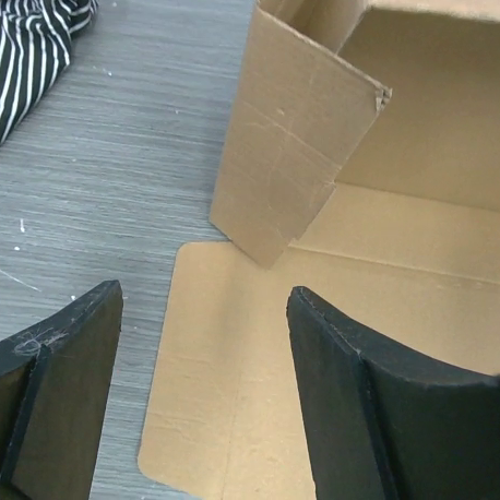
[request] how far left or right do the fingers have to go to be in line with the cardboard located at (384, 183)
Tell me briefly.
[reply] Approximately 138mm right.
[request] What forward distance along the approach axis separates the fingertips from the cardboard located at (384, 183)? Tell me briefly.
[reply] It's 160mm.
